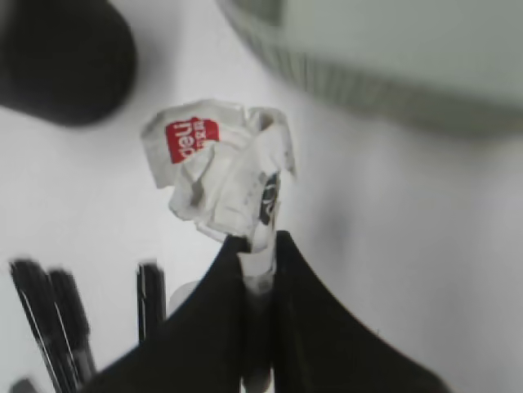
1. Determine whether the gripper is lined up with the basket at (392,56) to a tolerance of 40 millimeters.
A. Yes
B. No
B
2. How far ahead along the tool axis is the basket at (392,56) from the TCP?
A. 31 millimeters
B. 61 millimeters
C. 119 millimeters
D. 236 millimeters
C
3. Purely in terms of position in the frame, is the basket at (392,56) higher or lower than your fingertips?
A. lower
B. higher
B
